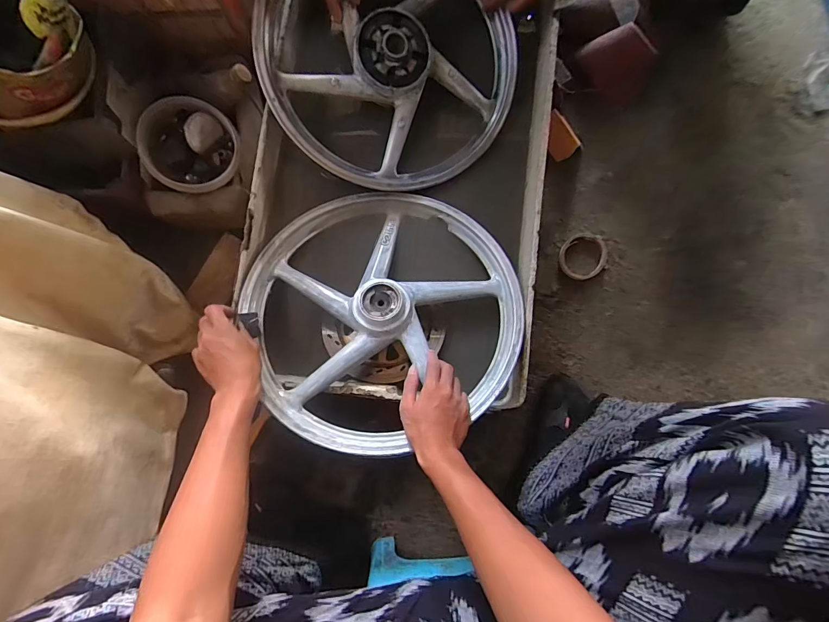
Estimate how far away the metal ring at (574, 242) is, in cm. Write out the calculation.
Edge pixels: (558, 257), (608, 257)
True size ≈ 9.3 cm
Apparent size = 608 − 558 = 50 px
Focal length ≈ 390 px
Distance from the camera = focal length × true size ÷ apparent size = 390 × 9.3 ÷ 50 = 72.5 cm
